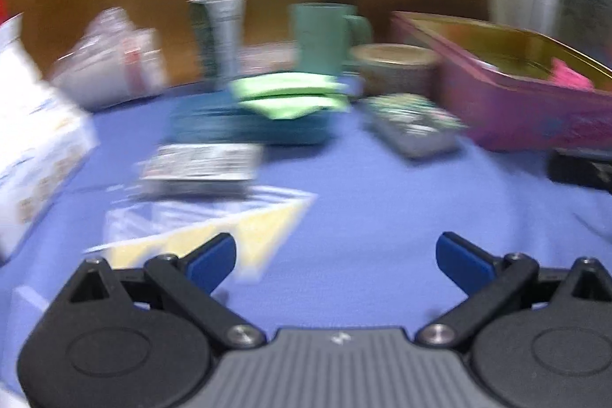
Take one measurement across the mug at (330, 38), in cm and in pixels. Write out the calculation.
Actual size ≈ 10.0 cm
Edge pixels: (295, 38), (371, 38)
Size in the image = 371 - 295 = 76 px
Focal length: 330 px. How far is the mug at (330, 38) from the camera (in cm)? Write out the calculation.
Distance = focal length × actual size / size in the image = 330 × 10.0 / 76 = 43.4 cm
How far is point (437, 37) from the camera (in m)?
0.328
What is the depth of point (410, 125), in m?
0.255
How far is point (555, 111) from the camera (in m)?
0.252
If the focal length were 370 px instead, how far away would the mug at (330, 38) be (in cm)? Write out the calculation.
Distance = focal length × actual size / size in the image = 370 × 10.0 / 76 = 48.7 cm
